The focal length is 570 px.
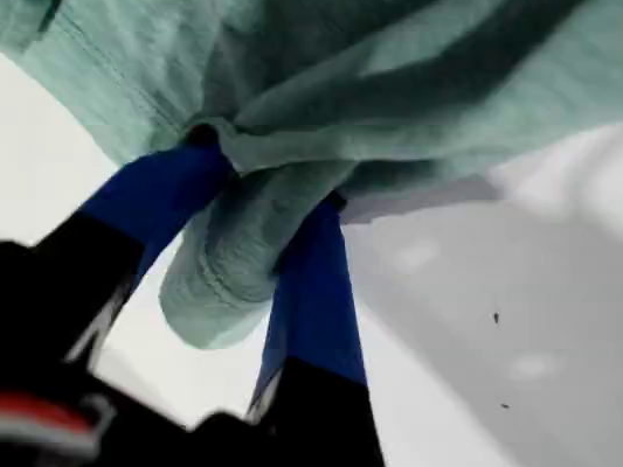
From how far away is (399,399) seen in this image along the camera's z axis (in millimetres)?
168

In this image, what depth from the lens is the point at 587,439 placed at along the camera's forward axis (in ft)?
0.490

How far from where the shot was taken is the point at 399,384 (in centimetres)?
16.5

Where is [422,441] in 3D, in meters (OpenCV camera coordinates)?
(0.033, 0.063, 0.175)

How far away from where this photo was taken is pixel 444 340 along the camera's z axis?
14.9 centimetres

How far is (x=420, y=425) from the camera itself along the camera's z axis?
17.1 centimetres

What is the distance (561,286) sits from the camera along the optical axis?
0.424 feet

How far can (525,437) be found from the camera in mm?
158

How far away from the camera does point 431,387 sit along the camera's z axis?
0.527ft

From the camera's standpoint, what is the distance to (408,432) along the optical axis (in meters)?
0.174
